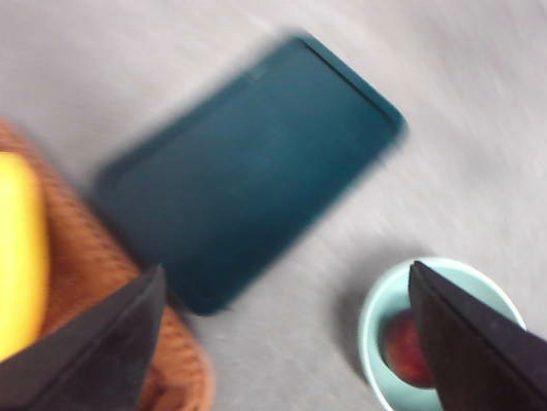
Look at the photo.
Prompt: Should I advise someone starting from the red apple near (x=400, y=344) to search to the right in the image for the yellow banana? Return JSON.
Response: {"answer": "no"}

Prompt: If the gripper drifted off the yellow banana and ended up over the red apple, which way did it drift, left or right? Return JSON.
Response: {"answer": "right"}

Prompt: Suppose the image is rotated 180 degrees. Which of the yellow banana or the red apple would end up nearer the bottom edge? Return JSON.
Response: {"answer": "the yellow banana"}

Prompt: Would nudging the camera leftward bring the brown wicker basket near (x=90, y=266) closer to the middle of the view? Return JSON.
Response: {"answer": "yes"}

